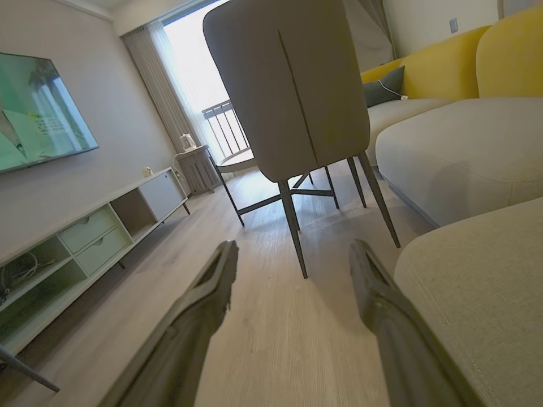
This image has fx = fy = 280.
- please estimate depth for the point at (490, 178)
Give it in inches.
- 23.8 in.
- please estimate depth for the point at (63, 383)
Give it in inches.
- 45.6 in.
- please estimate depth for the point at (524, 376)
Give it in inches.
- 9.0 in.
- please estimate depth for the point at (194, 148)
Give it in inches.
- 147.3 in.
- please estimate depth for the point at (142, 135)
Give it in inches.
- 139.3 in.
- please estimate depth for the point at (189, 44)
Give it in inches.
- 151.6 in.
